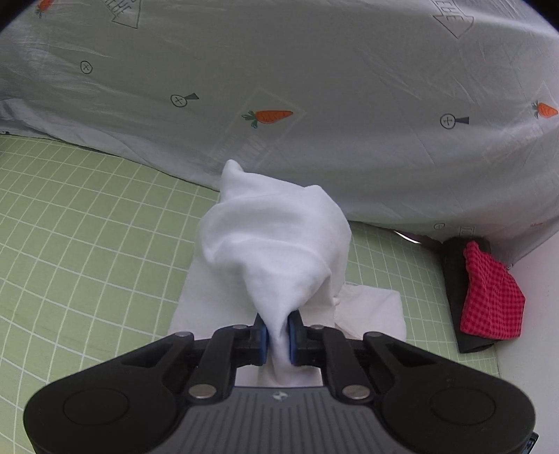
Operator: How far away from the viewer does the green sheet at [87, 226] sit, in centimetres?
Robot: 28.5 cm or so.
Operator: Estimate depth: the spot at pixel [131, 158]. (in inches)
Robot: I'd say 15.0 in.
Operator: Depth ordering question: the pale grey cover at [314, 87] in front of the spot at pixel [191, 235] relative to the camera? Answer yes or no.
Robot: yes
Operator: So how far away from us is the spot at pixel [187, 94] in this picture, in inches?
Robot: Roughly 12.3 in.
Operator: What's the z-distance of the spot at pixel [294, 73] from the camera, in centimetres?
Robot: That's 27.4 cm.
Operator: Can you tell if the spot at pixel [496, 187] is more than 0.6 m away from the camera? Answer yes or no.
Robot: no
